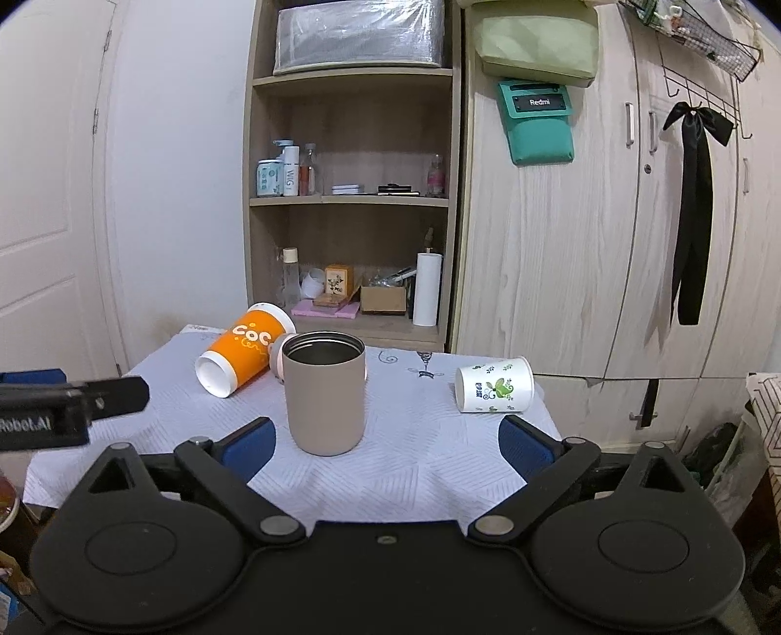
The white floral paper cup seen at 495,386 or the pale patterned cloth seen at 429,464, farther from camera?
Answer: That's the white floral paper cup.
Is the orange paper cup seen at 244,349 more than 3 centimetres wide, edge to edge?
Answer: yes
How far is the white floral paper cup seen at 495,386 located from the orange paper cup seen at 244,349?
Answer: About 31.2 centimetres, straight-line.
